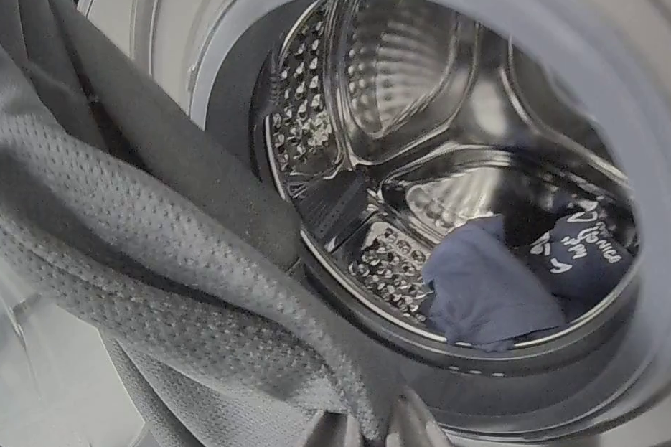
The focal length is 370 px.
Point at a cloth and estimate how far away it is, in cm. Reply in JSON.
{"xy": [486, 304], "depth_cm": 29.3}
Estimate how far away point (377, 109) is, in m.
0.538
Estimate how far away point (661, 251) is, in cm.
11.8
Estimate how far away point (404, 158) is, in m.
0.544
